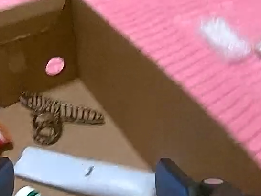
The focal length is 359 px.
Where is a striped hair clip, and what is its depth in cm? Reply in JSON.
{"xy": [58, 116], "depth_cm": 40.9}
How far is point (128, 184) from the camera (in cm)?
32.1
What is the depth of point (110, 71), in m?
0.365
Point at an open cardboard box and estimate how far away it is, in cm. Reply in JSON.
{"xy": [189, 104], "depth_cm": 25.0}
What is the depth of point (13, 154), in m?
0.379
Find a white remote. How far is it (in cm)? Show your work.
Location: (84, 179)
Opposite edges: (81, 195), (89, 159)
Apparent span = √((89 − 81)² + (195 − 159)²) = 37 px
Physical span ≈ 3.7 cm
Distance from the camera = focal length × physical span / apparent span = 359 × 3.7 / 37 = 35.9 cm
